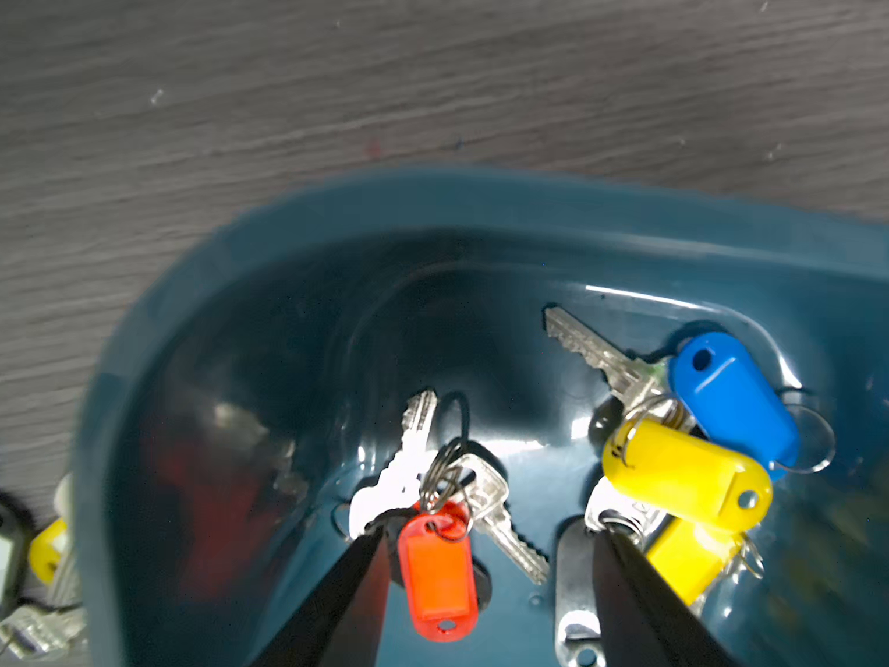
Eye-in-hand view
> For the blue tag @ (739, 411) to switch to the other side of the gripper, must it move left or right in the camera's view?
Left
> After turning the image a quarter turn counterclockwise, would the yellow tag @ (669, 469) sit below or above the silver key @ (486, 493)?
Above
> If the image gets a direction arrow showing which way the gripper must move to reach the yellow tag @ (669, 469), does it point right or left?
Right
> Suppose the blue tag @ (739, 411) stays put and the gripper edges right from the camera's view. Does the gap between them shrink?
Yes
